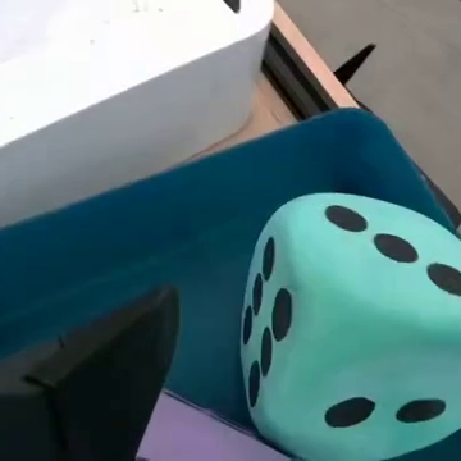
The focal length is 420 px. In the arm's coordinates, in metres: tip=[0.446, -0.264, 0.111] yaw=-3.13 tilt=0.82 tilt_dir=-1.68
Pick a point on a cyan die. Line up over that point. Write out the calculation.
Cyan die: pixel (365, 327)
Going straight down, the gripper lands at: (323, 318)
Error right in the picture ≈ 0.012 m
Error up in the picture ≈ -0.003 m
Picture right, in the arm's axes = (cos(yaw), sin(yaw)) = (cos(-3.13), sin(-3.13)) = (-1.000, -0.012)
Picture up, in the arm's axes = (-sin(yaw), cos(yaw)) = (0.012, -1.000)
Move = error right × picture right + error up × picture up = 0.012 × (-1.000, -0.012) + (-0.003) × (0.012, -1.000) = (-0.012, 0.003) m
New position = tip + move = (0.446, -0.264) + (-0.012, 0.003) = (0.434, -0.261) m
Length of the move = √((-0.012)² + 0.003²) = 0.012 m
Lined up before the move (within 0.02 m)? 0.012 < 0.02, so yes
